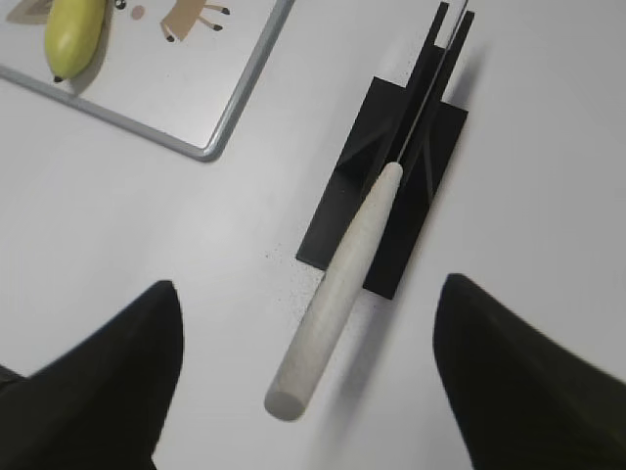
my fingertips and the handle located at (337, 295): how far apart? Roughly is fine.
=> 9 cm
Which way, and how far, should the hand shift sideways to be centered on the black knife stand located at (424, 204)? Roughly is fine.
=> right: 9 cm
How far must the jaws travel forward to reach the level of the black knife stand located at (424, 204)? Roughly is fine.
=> 22 cm
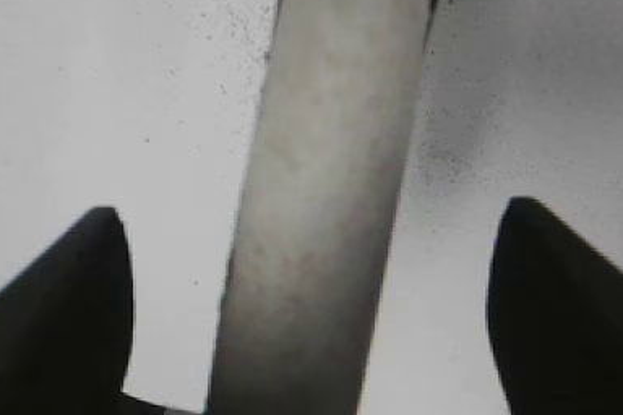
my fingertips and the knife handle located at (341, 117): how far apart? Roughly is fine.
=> 5 cm
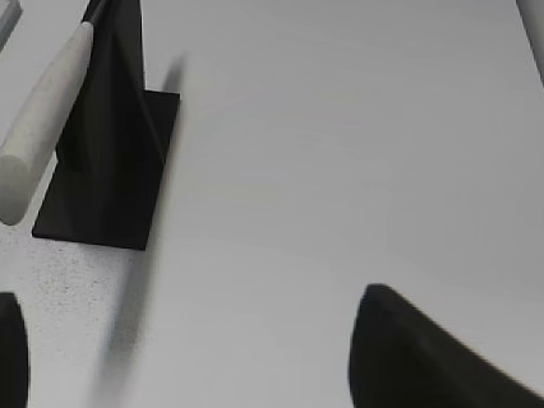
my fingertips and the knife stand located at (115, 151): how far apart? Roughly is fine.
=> 31 cm
